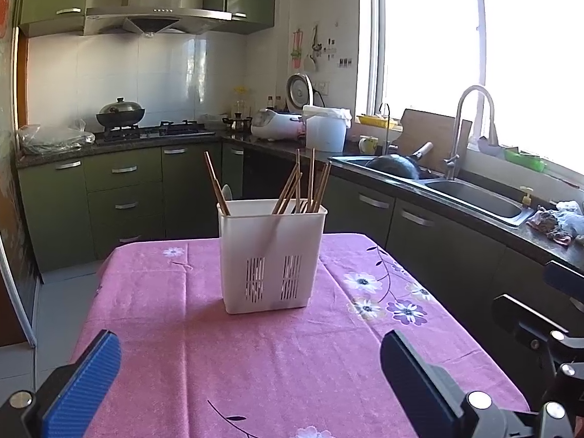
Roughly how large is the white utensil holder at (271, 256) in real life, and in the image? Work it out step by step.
Physical size ~ 16.4 cm
Opposite edges: (272, 200), (276, 309)
Size in the image = sqrt((276 - 272)**2 + (309 - 200)**2) = 109 px
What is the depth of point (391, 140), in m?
1.424
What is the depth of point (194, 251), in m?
0.650
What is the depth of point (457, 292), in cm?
78.4
